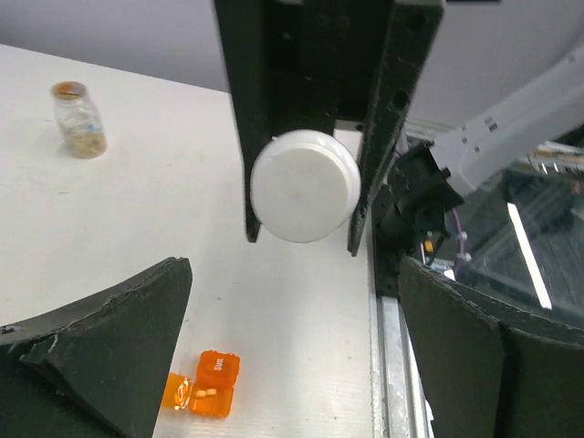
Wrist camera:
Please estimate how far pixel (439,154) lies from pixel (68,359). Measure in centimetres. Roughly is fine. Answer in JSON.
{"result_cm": 41}
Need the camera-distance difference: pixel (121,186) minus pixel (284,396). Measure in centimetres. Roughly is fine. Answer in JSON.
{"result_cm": 12}
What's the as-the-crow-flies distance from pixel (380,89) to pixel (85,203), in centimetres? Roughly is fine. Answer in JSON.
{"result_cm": 43}
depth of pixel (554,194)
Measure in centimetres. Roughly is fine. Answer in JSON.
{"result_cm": 66}
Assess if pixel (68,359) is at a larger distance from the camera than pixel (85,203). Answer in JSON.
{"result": false}
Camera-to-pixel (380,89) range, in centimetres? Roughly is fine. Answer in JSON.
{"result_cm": 17}
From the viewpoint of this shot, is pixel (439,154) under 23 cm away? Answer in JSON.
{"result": false}
